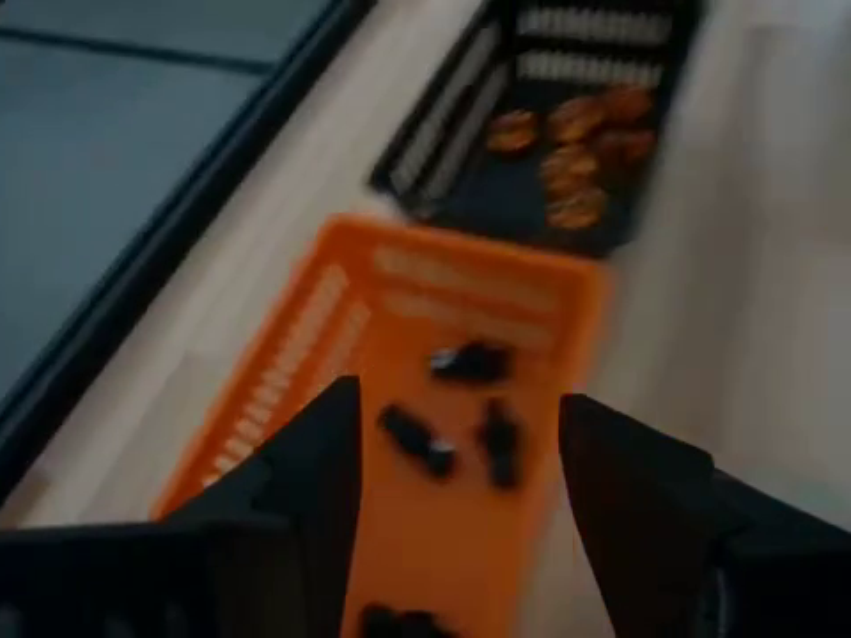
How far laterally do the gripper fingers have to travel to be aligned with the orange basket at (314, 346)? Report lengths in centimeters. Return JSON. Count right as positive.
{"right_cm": -6.0}
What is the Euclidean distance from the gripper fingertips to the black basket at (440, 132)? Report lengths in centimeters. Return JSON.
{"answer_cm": 20.7}
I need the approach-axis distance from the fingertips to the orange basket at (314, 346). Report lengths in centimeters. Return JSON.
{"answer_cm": 12.0}
